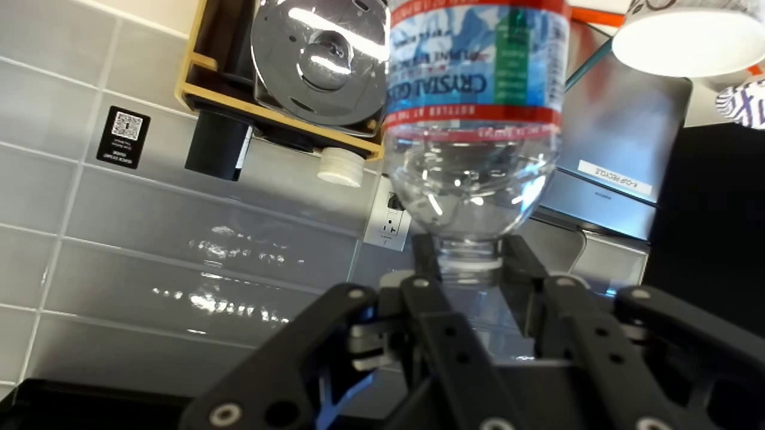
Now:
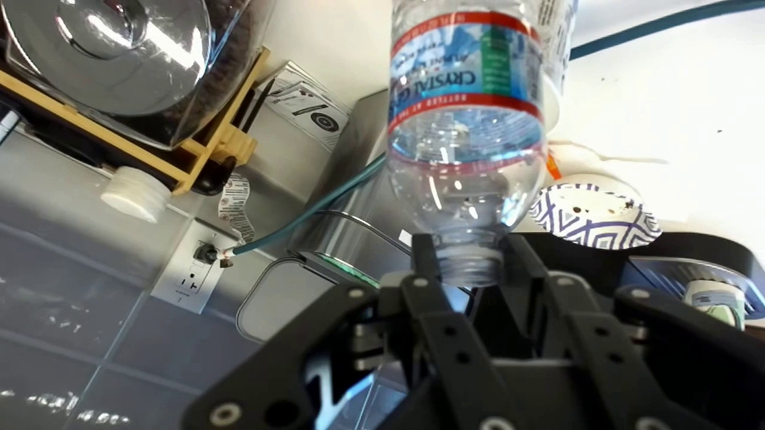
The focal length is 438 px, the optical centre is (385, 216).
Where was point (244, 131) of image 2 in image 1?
hidden
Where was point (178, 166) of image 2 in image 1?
[370, 140]
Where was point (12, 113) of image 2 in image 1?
[250, 128]
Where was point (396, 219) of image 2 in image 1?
[573, 151]
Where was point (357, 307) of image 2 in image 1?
on the gripper
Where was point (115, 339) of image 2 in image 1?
[347, 278]
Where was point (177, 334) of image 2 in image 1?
[388, 269]
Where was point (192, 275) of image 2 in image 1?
[390, 221]
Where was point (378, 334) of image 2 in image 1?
on the gripper
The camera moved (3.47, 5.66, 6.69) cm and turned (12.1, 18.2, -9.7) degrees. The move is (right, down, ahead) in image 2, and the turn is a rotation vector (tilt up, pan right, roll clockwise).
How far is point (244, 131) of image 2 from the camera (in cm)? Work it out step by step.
Same point in image 1: hidden, so can't triangulate
Depth by eye ≈ 52.9 cm
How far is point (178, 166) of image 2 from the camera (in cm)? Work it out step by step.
Same point in image 1: (370, 140)
Lens distortion: small
With the camera's turn undone = (370, 140) rotated by (-12.1, -18.2, 9.7) degrees = (232, 218)
Parallax in x = 232 - 178 = 54 px
Pixels from centre = 232 - 385 = -153 px
Depth = (focal length · move right - pixels from centre · move ahead) / parallax = (438 · 3.47 - (-153) · 6.69) / 54 = (1519.86 - (-1023.57)) / 54 = 2543.43 / 54 = 47.1 cm
